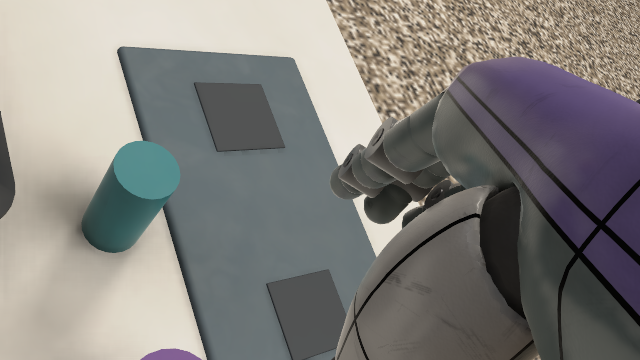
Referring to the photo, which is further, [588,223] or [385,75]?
[385,75]

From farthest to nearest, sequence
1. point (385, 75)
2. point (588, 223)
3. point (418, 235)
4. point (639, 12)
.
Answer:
point (639, 12)
point (385, 75)
point (418, 235)
point (588, 223)

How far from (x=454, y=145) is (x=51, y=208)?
0.380 m

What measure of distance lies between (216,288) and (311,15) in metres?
0.390

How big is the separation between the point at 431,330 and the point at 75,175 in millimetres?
411

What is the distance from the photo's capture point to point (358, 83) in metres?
0.691

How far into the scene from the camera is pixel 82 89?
1.588 ft

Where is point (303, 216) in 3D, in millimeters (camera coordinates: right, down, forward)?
(-15, 34, 538)

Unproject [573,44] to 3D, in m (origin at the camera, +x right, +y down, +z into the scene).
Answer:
(0.500, -0.267, 1.133)

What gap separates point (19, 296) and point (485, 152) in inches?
14.61

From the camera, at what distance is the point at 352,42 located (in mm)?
736

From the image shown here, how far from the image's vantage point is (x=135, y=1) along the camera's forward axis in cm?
56.4

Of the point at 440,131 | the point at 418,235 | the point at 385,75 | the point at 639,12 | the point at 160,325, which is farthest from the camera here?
the point at 639,12

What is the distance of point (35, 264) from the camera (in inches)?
15.64

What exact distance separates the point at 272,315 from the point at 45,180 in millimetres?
204

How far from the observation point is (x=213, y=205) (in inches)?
19.32

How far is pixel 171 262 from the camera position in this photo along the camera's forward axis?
0.452m

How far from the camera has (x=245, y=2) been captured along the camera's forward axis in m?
0.652

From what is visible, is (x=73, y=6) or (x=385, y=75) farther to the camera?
(x=385, y=75)

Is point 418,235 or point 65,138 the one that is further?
point 65,138

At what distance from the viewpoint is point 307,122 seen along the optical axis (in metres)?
0.602

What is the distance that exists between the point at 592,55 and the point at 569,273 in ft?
4.057

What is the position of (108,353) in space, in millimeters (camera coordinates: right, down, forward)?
(-145, 119, 395)
